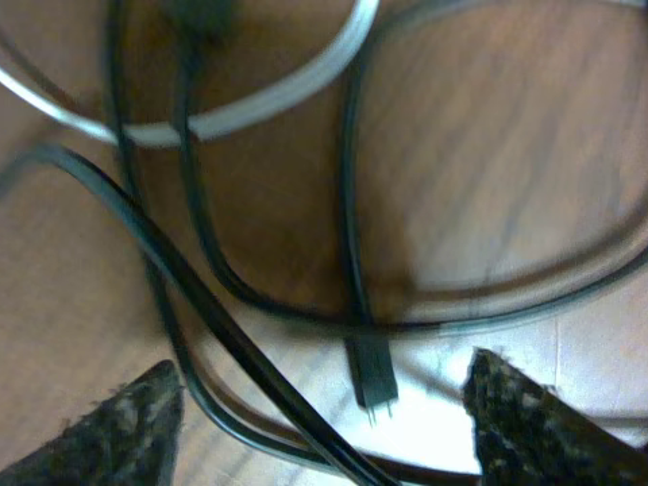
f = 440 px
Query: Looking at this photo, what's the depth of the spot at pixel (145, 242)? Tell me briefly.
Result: It's roughly 11.7 cm from the lens.
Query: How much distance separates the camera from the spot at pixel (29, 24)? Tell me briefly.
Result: Roughly 11.8 cm from the viewpoint.
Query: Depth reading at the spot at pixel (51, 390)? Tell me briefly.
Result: It's about 12.8 cm away.
